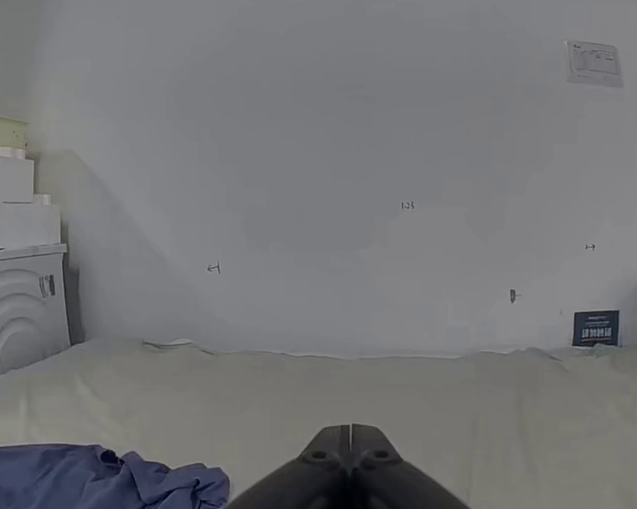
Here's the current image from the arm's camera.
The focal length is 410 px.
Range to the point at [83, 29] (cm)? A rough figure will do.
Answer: 142 cm
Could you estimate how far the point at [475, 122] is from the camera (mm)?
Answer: 1178 mm
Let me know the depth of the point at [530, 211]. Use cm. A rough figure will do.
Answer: 116 cm
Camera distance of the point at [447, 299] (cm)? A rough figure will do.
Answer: 122 cm
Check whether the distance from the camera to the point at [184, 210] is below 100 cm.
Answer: no
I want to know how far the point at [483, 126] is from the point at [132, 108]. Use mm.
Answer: 1253 mm
